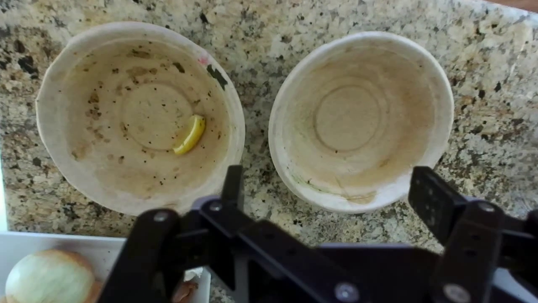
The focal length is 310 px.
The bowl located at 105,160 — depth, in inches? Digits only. 14.3
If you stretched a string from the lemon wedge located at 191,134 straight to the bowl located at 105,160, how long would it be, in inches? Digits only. 4.2
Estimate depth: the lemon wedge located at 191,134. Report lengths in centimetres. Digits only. 36.1
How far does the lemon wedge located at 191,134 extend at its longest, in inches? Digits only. 2.1
